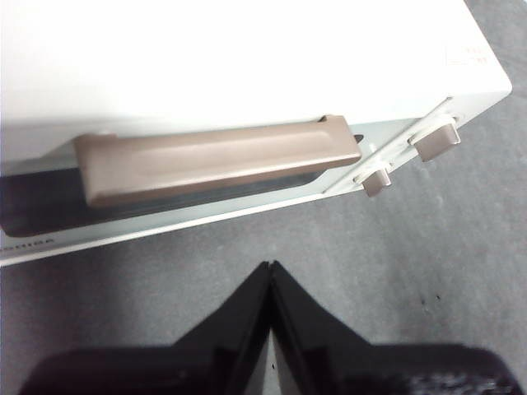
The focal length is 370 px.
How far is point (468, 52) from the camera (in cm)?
25.4
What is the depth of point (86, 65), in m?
0.150
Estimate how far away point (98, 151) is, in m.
0.150
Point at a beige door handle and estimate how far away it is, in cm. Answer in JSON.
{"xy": [130, 169], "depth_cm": 15.2}
